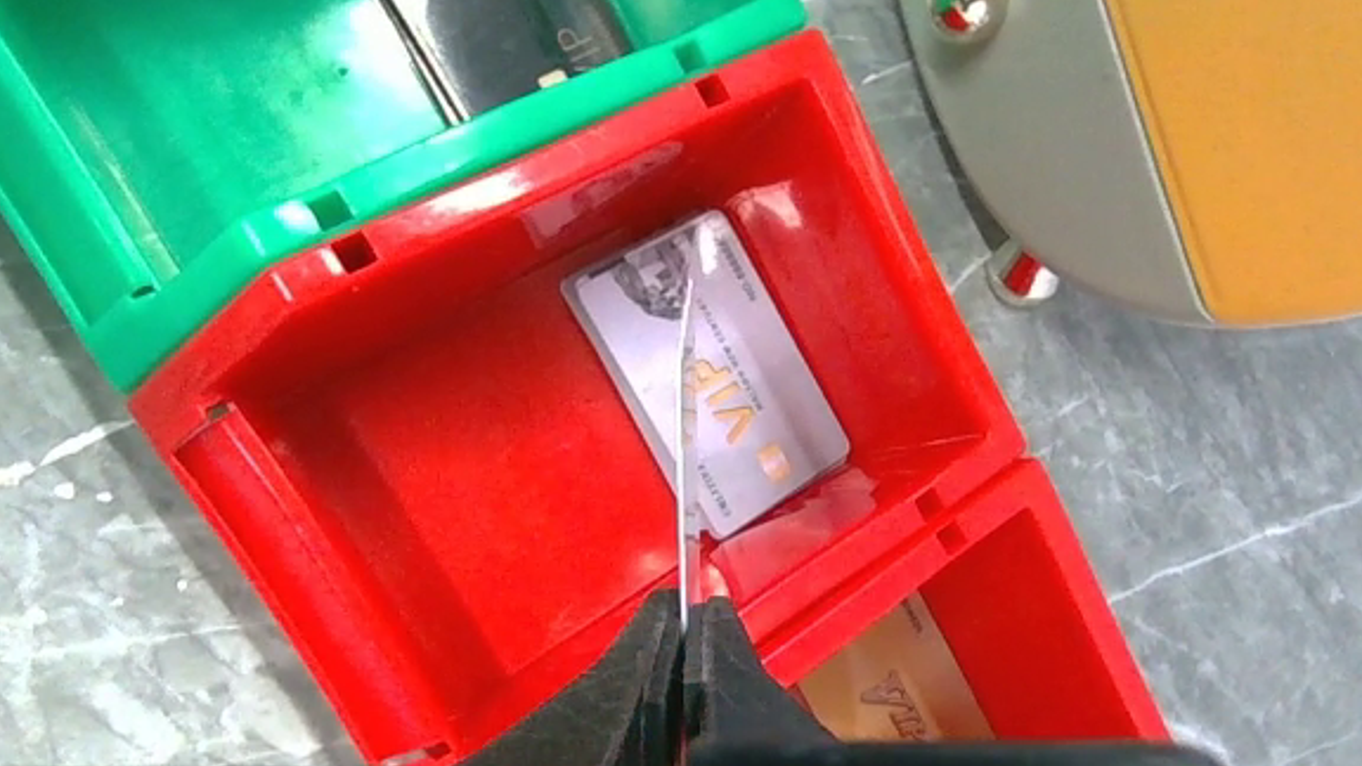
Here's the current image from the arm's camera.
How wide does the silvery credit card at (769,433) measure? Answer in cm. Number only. 5.5
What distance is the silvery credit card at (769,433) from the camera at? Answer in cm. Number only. 29.0
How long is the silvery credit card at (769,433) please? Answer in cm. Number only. 8.8
